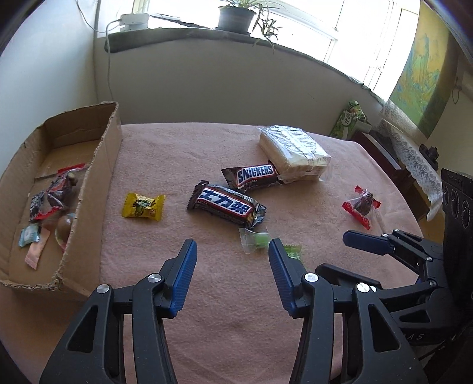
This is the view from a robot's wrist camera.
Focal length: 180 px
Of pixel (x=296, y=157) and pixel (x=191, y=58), pixel (x=191, y=58) is higher.
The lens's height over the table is 16 cm.
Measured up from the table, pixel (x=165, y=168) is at 0 cm.
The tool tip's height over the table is 4 cm.
